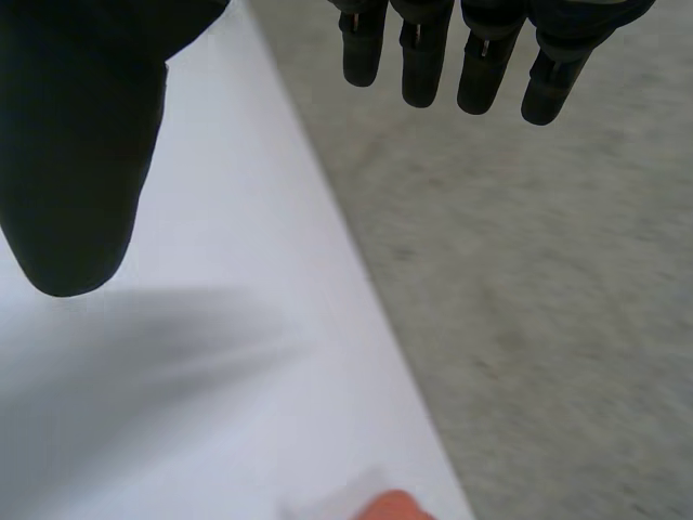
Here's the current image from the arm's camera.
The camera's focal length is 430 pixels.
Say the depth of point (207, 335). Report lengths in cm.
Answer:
32.0cm
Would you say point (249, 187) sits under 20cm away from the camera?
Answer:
no
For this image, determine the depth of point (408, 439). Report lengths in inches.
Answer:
21.5in
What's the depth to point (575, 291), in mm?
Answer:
578mm
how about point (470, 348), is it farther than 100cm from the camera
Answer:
no
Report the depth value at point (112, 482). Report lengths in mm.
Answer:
216mm
